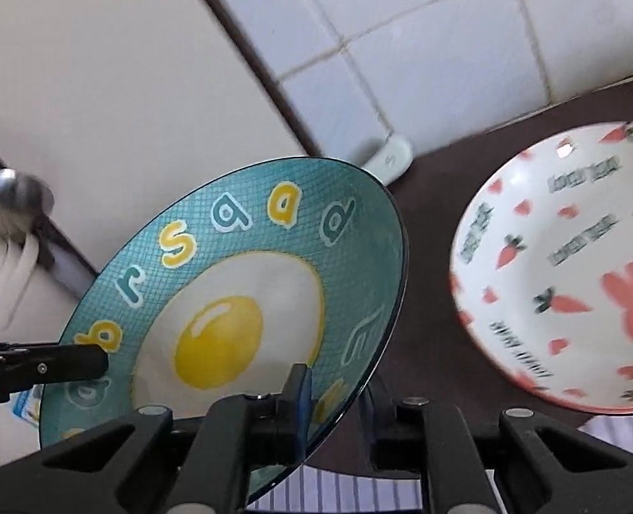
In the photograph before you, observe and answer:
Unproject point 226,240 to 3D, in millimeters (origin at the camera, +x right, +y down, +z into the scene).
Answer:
(-42, -8, 220)

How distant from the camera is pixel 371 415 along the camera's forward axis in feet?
0.33

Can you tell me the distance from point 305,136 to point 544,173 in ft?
0.66

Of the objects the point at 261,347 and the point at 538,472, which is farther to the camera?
the point at 261,347

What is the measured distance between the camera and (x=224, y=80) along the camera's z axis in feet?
1.00

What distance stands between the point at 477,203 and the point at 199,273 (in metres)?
0.16

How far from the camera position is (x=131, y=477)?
66 mm

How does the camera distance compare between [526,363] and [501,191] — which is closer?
[526,363]

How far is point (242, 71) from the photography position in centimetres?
30.1

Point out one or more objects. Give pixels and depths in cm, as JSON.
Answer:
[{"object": "dark counter", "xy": [419, 340], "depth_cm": 27.4}, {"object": "bunny plate", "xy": [611, 270], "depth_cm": 21.4}, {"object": "egg plate", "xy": [242, 290], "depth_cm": 20.5}]

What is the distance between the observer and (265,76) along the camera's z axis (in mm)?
350

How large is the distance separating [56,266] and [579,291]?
1.518 feet

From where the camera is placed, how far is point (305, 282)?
7.43 inches

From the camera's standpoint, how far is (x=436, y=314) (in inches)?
11.00

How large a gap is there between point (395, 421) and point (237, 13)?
1.033 ft

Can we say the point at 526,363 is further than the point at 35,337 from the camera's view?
No

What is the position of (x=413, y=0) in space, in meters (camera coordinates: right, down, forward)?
(0.069, -0.188, 0.304)

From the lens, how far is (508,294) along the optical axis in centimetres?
23.6
